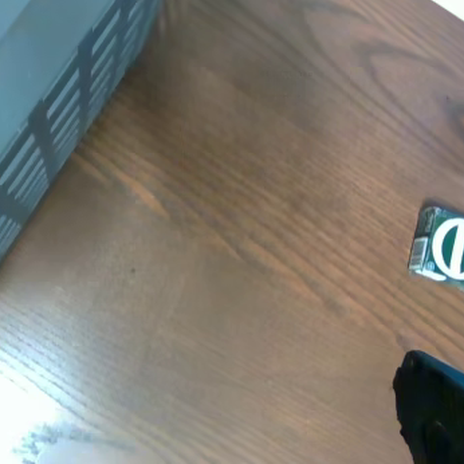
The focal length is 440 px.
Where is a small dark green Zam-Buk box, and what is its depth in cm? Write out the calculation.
Location: (448, 260)
Endpoints: (443, 280), (460, 214)
Apparent span = √((460 - 443)² + (280 - 214)²) = 68 px
Physical span ≈ 6.6 cm
Depth = focal length × physical span / apparent span = 440 × 6.6 / 68 = 42.7 cm
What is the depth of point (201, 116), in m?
0.41
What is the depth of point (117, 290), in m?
0.37
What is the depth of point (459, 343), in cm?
41.9
